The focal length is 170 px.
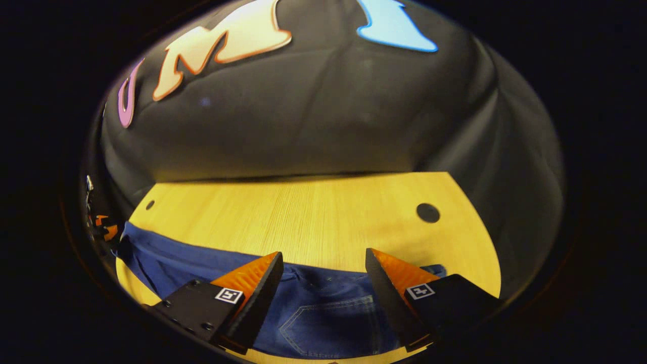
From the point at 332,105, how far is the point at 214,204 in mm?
371

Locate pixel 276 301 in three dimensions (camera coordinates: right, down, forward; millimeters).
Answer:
(-64, 176, 158)

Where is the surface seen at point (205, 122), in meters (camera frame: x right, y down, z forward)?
(-0.259, -0.158, 0.258)

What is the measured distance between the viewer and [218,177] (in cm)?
38.3

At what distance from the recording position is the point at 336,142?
0.32 metres

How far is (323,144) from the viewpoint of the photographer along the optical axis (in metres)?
0.32

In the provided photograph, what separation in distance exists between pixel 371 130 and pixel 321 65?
0.575ft

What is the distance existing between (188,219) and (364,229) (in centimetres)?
42.1

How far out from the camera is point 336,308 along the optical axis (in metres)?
0.14

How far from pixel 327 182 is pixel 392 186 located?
0.15 metres

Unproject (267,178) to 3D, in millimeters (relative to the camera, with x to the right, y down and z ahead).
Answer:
(-148, -23, 405)

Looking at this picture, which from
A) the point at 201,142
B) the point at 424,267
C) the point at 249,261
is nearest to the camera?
the point at 424,267

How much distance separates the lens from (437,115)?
10.64 inches

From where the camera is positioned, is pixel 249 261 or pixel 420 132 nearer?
pixel 249 261

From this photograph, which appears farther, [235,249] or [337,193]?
[337,193]

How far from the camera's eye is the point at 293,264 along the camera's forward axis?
0.21 m

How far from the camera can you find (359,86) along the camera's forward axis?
0.23 m

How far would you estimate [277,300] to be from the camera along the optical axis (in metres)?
0.16

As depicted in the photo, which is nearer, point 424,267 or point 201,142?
point 424,267

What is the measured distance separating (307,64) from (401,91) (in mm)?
184

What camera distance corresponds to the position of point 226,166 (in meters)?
0.35

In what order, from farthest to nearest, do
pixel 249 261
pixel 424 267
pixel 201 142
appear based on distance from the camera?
pixel 201 142
pixel 249 261
pixel 424 267

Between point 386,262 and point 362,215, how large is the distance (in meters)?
0.19
